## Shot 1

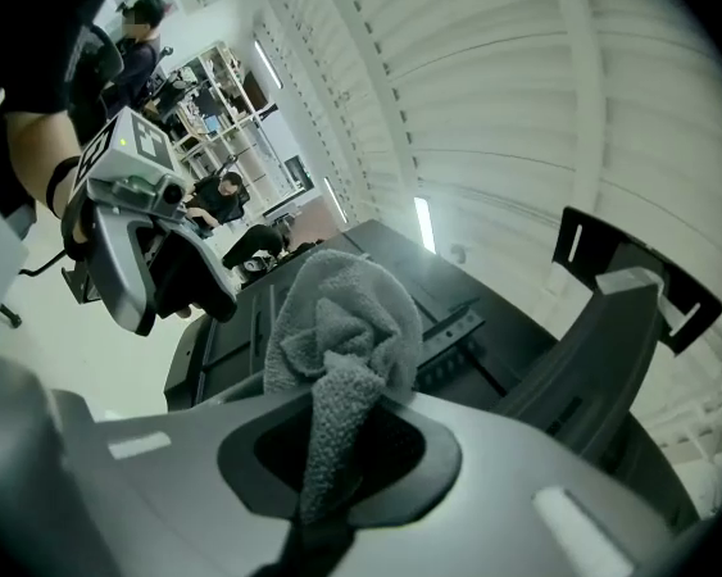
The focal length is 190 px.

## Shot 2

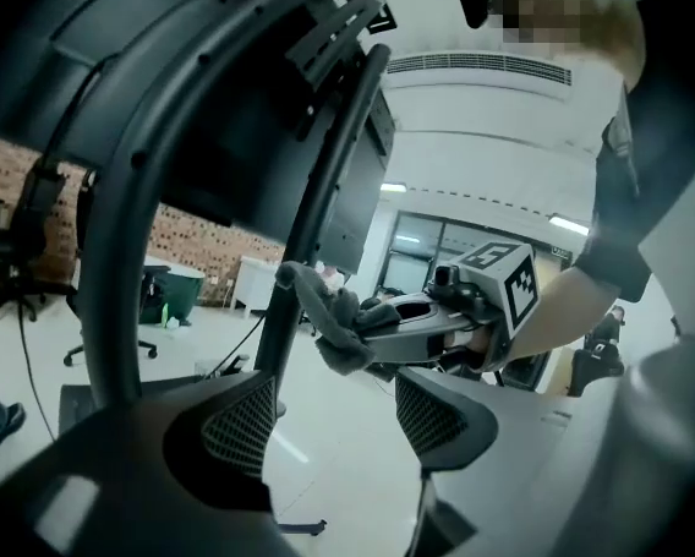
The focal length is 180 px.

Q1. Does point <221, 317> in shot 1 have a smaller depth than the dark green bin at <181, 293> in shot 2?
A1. yep

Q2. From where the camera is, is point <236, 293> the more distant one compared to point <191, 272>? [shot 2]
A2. yep

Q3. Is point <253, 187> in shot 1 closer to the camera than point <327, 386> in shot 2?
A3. nope

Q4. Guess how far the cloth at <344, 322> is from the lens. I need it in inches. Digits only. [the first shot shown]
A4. 4.2

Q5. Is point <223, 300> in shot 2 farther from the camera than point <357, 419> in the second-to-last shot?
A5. yep

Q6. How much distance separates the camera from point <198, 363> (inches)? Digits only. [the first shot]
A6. 13.6

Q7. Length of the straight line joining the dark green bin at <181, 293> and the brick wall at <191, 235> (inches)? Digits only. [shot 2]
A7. 31.3

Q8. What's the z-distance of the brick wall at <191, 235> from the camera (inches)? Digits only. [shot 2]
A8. 71.5

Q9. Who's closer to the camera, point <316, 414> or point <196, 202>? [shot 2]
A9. point <196, 202>

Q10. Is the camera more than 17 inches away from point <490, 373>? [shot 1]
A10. nope

